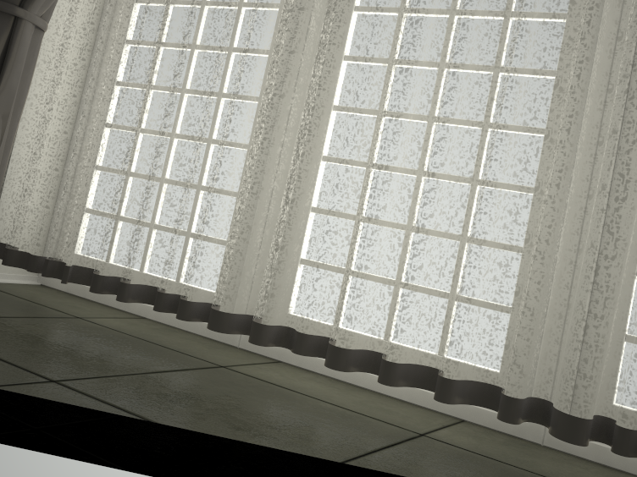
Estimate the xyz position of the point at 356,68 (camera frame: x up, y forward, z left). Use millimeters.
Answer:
(471, 2042, -104)

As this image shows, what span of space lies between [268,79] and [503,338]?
0.96 m

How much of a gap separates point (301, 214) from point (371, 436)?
0.62 m

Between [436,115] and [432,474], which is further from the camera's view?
[436,115]

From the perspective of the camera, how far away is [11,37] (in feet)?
8.06

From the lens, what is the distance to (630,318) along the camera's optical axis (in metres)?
1.65

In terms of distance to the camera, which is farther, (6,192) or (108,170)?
(6,192)

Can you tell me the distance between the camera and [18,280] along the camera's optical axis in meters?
2.91

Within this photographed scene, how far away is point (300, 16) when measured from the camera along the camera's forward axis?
6.81ft

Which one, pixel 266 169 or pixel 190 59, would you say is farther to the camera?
pixel 190 59

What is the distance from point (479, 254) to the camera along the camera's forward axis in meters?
1.74

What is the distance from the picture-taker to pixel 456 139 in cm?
184

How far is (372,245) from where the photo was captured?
1.88 meters

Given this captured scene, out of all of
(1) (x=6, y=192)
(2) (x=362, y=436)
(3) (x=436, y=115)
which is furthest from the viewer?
(1) (x=6, y=192)

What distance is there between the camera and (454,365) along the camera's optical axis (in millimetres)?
1746

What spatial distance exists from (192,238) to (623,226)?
4.05ft

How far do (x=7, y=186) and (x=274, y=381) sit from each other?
1307 millimetres

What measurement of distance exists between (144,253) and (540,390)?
4.02 feet

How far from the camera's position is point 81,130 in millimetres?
2483

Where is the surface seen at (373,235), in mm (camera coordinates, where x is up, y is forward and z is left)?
(8, 1880, -137)

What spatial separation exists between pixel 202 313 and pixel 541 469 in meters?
1.02

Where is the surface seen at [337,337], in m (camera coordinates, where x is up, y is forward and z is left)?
(-0.24, 1.89, -0.05)

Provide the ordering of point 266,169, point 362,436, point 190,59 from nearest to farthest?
point 362,436 → point 266,169 → point 190,59
